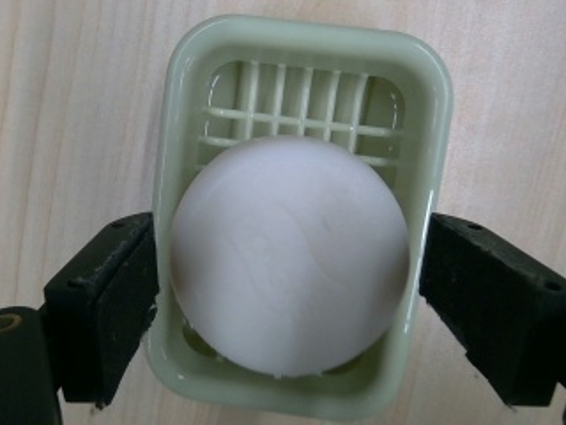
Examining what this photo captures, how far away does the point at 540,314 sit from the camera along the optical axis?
68 millimetres

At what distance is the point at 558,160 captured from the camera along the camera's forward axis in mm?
147

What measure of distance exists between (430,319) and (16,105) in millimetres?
181

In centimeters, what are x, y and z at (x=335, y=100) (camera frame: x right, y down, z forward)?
(1.6, -3.6, 12.4)

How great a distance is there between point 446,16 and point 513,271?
4.14 inches

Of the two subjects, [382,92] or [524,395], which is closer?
[524,395]

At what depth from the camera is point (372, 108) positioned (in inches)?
5.34

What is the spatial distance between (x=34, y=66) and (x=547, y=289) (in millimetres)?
170

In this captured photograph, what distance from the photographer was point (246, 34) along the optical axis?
10.8cm

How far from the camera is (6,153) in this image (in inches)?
5.60

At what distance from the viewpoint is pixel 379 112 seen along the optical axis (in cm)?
13.5

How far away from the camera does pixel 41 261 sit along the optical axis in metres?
0.149

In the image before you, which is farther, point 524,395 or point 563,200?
point 563,200

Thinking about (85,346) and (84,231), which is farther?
(84,231)

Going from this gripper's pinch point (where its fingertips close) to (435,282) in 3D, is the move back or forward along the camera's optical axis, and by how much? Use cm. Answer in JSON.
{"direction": "back", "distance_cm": 1.9}

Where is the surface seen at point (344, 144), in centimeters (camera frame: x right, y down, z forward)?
(2.0, -2.3, 13.2)

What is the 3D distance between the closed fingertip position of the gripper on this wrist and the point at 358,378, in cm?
5.2

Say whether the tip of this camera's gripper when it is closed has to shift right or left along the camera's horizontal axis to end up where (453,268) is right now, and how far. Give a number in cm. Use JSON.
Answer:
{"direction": "right", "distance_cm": 3.6}

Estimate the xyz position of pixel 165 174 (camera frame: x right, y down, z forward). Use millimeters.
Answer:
(-35, -11, 113)

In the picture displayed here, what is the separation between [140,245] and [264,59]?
0.222 feet

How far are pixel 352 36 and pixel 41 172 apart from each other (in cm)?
12.4

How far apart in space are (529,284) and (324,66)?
0.079 meters

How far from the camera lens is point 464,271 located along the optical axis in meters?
0.085

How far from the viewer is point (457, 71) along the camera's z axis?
0.142 m

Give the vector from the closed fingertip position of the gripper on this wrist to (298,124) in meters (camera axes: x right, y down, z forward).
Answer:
(0.003, -0.036, 0.012)
